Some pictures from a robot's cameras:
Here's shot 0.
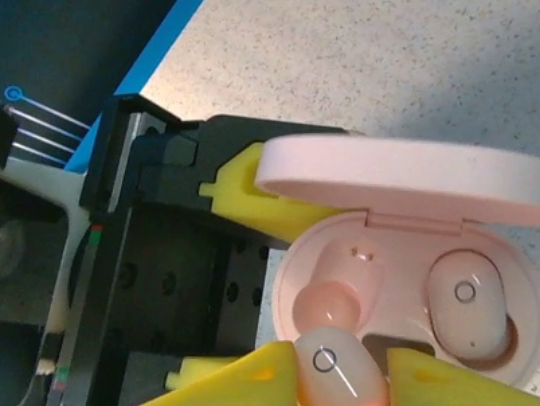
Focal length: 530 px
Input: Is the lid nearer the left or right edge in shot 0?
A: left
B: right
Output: B
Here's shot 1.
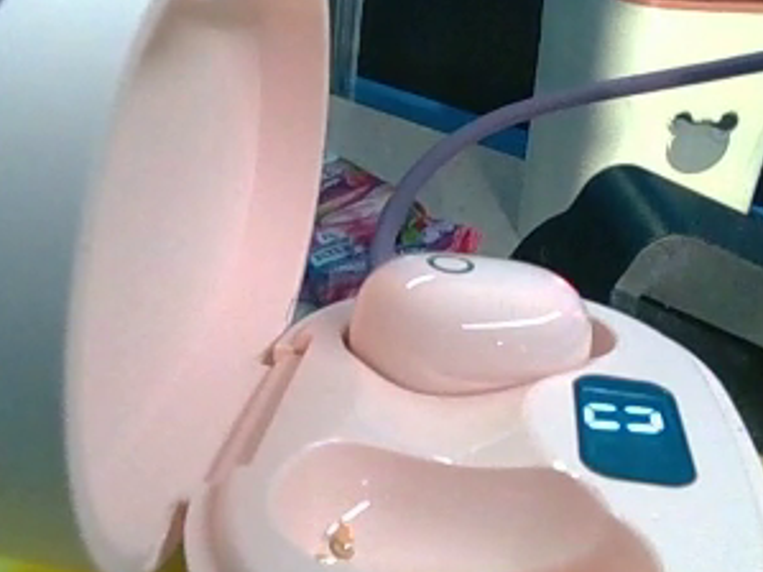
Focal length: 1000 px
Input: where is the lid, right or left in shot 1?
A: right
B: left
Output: B
